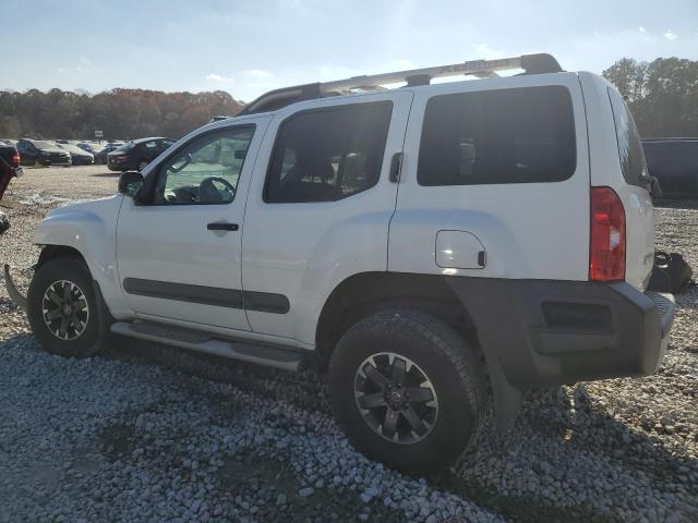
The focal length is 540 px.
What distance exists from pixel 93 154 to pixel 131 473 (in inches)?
1545

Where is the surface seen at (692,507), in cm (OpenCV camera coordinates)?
(162, 116, 254)

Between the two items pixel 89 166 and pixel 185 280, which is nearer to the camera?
pixel 185 280

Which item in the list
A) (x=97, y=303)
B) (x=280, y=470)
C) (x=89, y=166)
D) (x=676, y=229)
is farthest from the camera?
(x=89, y=166)

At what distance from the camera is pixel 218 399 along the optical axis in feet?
12.1

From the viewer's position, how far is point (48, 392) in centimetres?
377

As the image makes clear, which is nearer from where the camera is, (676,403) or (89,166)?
(676,403)

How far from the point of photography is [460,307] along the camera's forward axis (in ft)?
9.23

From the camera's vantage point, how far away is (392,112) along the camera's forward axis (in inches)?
116

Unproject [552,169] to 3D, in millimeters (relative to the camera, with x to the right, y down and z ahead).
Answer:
(926, -420, 2451)

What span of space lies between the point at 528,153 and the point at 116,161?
22.3m

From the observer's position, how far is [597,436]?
10.4ft

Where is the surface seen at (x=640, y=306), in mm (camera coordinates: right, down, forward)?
(1249, 194, 2305)

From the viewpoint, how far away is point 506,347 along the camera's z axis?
2520 millimetres

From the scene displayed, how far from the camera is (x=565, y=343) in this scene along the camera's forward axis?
7.86ft

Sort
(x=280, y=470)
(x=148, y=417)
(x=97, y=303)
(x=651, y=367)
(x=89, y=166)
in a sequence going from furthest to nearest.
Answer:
1. (x=89, y=166)
2. (x=97, y=303)
3. (x=148, y=417)
4. (x=280, y=470)
5. (x=651, y=367)

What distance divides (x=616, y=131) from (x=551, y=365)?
113 centimetres

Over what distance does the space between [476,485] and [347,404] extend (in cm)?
77

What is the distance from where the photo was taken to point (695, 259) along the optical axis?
7984mm

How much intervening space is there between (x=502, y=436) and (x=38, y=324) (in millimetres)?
3724

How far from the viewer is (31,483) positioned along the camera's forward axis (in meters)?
2.73

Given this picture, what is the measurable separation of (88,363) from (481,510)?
3.24 m

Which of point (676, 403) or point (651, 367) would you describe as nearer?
point (651, 367)
